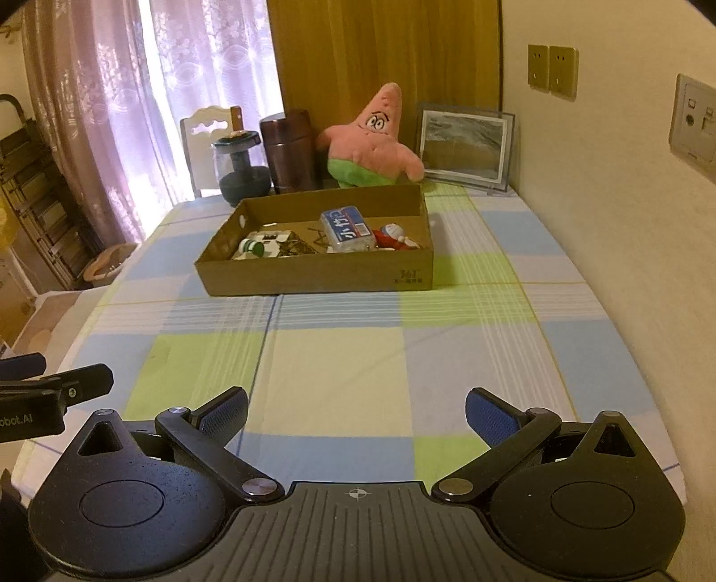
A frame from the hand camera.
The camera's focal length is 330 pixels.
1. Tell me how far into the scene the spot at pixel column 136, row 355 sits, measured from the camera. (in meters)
I'd say 0.406 m.
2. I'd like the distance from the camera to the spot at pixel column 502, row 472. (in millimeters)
Roughly 60 mm from the viewpoint.
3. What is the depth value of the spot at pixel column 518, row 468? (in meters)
0.063 m from the camera.
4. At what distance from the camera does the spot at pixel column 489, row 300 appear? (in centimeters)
About 42.2 cm from the camera.
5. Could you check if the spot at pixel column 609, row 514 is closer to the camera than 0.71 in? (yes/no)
No.
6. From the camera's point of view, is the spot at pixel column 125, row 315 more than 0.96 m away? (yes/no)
No.
